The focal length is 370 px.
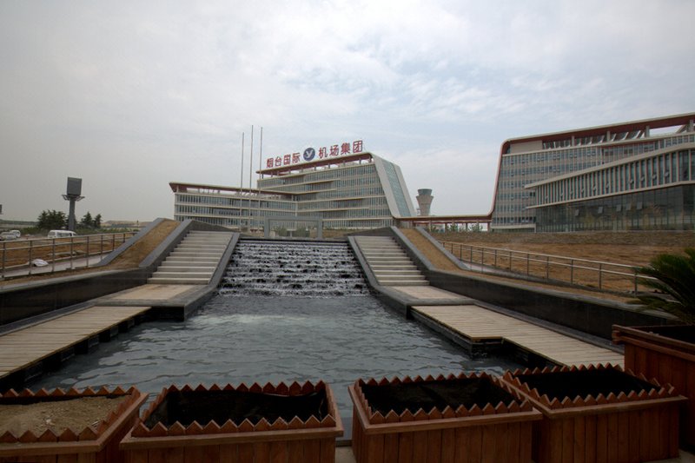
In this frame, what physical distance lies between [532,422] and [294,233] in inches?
2507

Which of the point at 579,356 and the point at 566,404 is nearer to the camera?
the point at 566,404

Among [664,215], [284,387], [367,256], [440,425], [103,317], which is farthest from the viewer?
[664,215]

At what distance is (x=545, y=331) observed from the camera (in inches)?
331

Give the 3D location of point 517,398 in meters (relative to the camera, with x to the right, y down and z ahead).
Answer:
(1.52, 1.49, 3.28)

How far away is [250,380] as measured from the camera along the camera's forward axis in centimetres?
639

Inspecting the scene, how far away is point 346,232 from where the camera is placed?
71000mm

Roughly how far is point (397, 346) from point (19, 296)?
8.70 meters

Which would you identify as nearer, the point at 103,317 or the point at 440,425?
the point at 440,425

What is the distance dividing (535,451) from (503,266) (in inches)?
643

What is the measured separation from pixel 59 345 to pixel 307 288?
402 inches

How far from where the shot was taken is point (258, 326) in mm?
10234

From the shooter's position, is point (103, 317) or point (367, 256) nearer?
point (103, 317)

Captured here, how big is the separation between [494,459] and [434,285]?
1369 cm

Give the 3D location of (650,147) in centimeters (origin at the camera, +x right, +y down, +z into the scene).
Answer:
(5832, -1623, 7081)

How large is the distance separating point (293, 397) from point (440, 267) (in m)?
14.9

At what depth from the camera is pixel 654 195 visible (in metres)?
36.6

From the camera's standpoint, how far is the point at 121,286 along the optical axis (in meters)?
13.3

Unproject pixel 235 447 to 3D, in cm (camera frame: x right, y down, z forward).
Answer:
(-79, 152, 259)

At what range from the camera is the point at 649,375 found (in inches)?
158

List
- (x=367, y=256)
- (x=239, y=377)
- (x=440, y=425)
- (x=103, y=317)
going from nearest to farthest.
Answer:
1. (x=440, y=425)
2. (x=239, y=377)
3. (x=103, y=317)
4. (x=367, y=256)

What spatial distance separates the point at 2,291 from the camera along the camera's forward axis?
7852mm

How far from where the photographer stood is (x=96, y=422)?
297 centimetres
